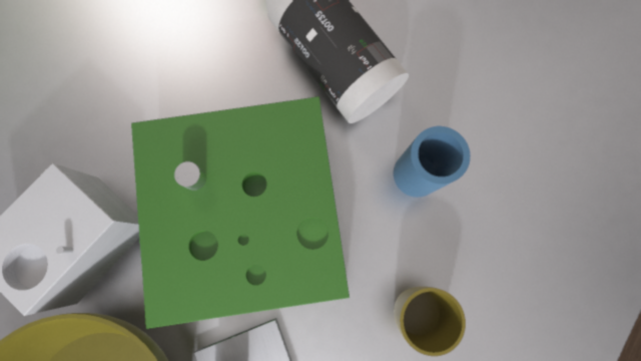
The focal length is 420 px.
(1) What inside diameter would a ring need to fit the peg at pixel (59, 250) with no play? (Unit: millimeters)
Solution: 5
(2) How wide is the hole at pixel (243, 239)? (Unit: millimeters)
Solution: 8
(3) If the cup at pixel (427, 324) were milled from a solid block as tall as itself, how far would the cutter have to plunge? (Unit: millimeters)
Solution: 43
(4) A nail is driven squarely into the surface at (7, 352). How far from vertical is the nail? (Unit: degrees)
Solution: 79
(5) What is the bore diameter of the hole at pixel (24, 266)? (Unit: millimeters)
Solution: 30
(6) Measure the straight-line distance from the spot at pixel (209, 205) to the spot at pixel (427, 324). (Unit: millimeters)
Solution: 190
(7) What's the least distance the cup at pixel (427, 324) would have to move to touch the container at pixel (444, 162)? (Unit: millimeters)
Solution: 69
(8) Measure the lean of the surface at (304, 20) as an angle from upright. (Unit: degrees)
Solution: 59
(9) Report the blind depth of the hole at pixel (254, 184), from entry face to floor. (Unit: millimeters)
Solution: 11
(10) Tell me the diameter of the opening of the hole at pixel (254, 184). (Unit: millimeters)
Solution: 18
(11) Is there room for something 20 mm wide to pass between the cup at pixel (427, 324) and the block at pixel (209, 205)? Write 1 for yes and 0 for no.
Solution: 1
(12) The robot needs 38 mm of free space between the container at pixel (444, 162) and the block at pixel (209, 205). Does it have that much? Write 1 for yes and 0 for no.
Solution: 1
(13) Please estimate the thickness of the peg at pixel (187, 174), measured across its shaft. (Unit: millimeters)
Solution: 17
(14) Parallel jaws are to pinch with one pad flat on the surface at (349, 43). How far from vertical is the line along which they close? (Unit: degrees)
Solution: 2
